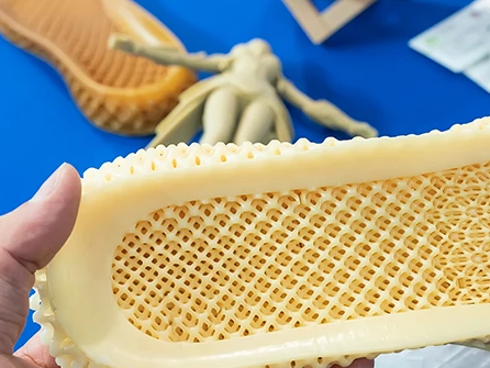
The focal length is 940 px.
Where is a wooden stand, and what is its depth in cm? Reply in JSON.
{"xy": [336, 9], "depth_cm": 63.4}
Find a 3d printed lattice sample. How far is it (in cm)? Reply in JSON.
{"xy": [447, 257], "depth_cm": 35.8}
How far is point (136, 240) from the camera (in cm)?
34.1
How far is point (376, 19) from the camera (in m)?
0.645
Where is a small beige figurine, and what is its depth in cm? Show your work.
Location: (236, 98)
Opposite edges: (111, 47), (375, 131)
Size in pixels = √((375 - 111)² + (131 - 47)²) = 277 px
True size ≈ 15.8 cm
Depth = focal length · true size / size in pixels = 940 · 15.8 / 277 = 53.6 cm
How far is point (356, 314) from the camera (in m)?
0.347
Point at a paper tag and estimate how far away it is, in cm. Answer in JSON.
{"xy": [463, 34], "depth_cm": 63.1}
